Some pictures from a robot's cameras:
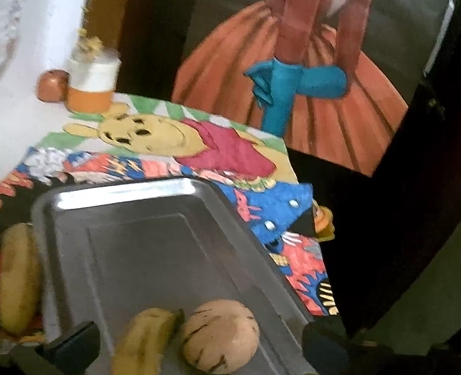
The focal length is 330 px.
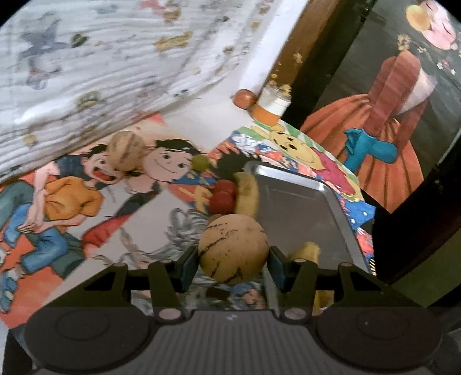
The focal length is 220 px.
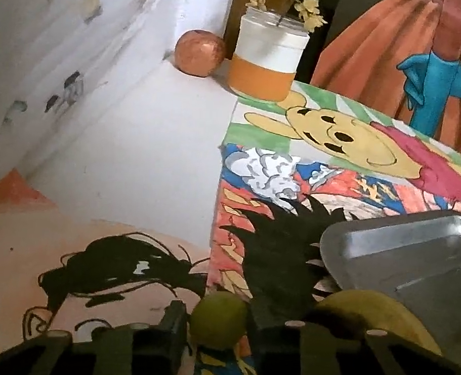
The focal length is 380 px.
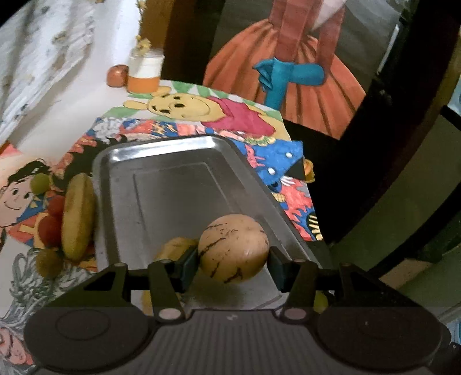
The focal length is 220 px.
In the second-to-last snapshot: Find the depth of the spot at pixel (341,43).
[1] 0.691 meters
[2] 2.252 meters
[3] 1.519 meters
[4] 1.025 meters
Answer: [1] 0.691 meters
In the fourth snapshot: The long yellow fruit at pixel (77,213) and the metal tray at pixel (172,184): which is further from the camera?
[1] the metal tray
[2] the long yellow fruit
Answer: [1] the metal tray
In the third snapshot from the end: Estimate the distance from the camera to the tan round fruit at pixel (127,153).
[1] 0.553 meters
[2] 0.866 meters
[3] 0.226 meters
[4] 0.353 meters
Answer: [3] 0.226 meters
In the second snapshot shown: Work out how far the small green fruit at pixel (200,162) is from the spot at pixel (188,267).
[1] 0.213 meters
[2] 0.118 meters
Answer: [1] 0.213 meters
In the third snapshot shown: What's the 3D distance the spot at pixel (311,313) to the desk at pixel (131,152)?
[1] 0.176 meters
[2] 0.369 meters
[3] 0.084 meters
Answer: [1] 0.176 meters
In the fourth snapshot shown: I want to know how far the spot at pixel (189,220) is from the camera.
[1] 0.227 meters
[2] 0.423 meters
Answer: [1] 0.227 meters
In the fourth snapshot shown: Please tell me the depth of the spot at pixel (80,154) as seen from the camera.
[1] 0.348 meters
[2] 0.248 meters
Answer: [2] 0.248 meters
